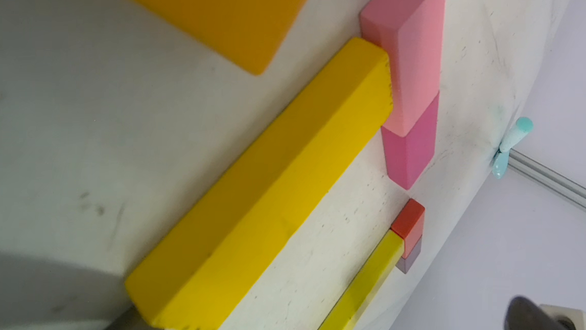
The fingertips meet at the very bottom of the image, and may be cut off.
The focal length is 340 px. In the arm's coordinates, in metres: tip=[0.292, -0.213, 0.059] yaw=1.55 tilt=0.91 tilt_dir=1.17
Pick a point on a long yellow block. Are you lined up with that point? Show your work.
Long yellow block: at (201, 269)
Where the gripper would land, going straight down: (275, 256)
Error right in the image ≈ -0.018 m
Error up in the image ≈ 0.021 m, ignoring height (the point only appears below the landing spot because of the viewpoint)
Image right, in the arm's axes = (cos(yaw), sin(yaw)) = (cos(1.55), sin(1.55)) = (0.021, 1.000)
Image up, in the arm's axes = (-sin(yaw), cos(yaw)) = (-1.000, 0.021)
Move = error right × image right + error up × image up = -0.018 × (0.021, 1.000) + 0.021 × (-1.000, 0.021) = (-0.021, -0.018) m
Goal = tip + move = (0.292, -0.213) + (-0.021, -0.018) = (0.271, -0.231) m
Distance to move = √((-0.021)² + (-0.018)²) = 0.028 m
Lined up (within 0.02 m)? 0.028 ≥ 0.02, so no
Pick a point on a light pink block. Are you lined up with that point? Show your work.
Light pink block: at (402, 20)
Where the gripper would land, going straight down: (275, 256)
Error right in the image ≈ 0.060 m
Error up in the image ≈ 0.051 m
Image right, in the arm's axes = (cos(yaw), sin(yaw)) = (cos(1.55), sin(1.55)) = (0.021, 1.000)
Image up, in the arm's axes = (-sin(yaw), cos(yaw)) = (-1.000, 0.021)
Move = error right × image right + error up × image up = 0.060 × (0.021, 1.000) + 0.051 × (-1.000, 0.021) = (-0.050, 0.061) m
Goal = tip + move = (0.292, -0.213) + (-0.050, 0.061) = (0.242, -0.152) m
Distance to move = √((-0.050)² + 0.061²) = 0.079 m
Lined up (within 0.02 m)? 0.079 ≥ 0.02, so no
